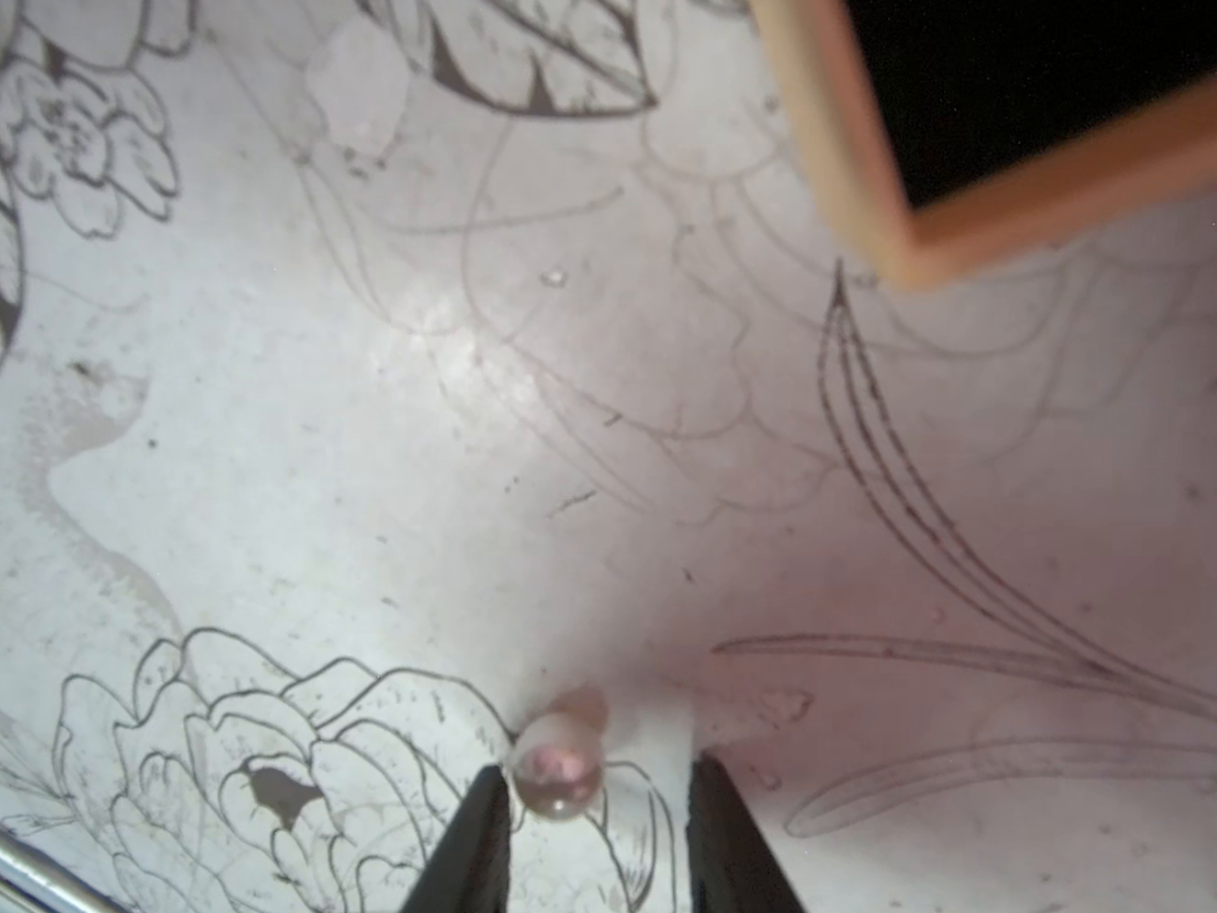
Question: The small pale bead — how wide is it in reality?
Answer: Around 15 mm, I'd say.

